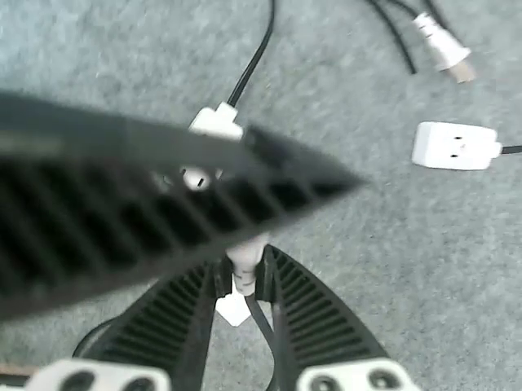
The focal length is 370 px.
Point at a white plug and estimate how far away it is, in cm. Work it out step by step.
Location: (444, 146)
Opposite edges: (415, 143), (501, 150)
Apparent size = √((501 - 415)² + (150 - 143)²) = 86 px
True size ≈ 6.0 cm
Distance = focal length · true size / apparent size = 370 · 6.0 / 86 = 25.8 cm
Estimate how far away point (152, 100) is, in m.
0.224
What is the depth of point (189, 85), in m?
0.226
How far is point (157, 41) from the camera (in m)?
0.217
